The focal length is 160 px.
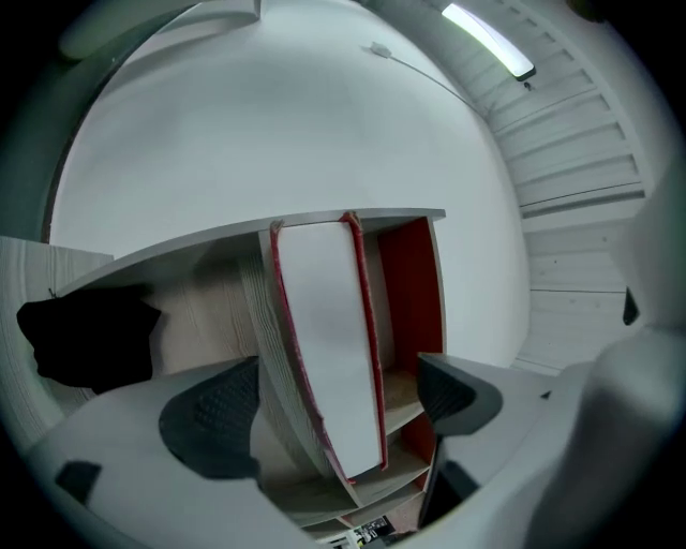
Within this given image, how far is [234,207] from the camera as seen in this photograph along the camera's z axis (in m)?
0.245

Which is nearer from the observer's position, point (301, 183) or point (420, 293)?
point (420, 293)

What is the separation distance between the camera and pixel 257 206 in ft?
0.856

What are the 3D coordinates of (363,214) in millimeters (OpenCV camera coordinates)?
(22, -63, 165)

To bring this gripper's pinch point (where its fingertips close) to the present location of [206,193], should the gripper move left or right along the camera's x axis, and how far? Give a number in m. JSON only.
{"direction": "left", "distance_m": 0.257}

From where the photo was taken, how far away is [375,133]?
36.3 centimetres

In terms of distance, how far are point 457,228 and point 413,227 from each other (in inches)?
14.95

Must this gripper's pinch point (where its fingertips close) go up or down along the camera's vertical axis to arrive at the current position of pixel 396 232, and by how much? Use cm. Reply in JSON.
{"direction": "up", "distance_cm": 12.5}

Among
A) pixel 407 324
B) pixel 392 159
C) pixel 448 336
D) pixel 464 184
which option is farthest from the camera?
pixel 464 184

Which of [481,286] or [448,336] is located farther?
[481,286]

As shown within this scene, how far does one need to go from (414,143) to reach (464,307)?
57.8cm

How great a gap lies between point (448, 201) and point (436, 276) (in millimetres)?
422

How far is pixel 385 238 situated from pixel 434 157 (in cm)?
45.7

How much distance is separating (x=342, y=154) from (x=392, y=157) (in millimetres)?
156

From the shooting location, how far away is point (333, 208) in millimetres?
313

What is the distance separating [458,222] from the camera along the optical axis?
0.475 m

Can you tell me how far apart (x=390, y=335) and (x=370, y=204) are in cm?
29.2

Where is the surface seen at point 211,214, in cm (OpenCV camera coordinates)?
(-23.2, -10.5, 23.0)

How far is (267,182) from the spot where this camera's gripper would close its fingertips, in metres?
0.315

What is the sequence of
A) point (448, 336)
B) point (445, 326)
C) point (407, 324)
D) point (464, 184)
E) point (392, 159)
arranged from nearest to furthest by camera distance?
point (445, 326) → point (407, 324) → point (392, 159) → point (448, 336) → point (464, 184)

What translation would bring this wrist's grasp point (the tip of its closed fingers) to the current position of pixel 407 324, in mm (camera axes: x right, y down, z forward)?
(111, 38, 169)

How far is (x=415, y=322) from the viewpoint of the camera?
0.261m

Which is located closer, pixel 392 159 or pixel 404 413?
pixel 404 413

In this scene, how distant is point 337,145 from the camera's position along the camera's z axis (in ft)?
1.049

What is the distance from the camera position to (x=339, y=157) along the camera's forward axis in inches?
12.64

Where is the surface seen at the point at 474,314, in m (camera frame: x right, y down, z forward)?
(0.496, 0.152, 0.506)

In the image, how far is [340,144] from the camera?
0.323m
